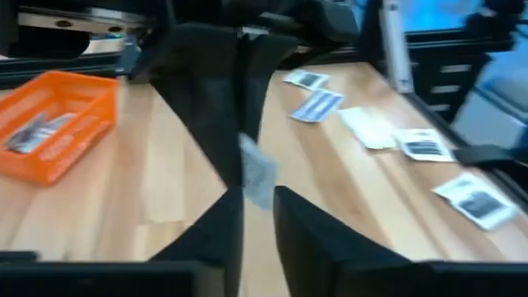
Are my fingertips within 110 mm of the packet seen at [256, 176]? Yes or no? Yes
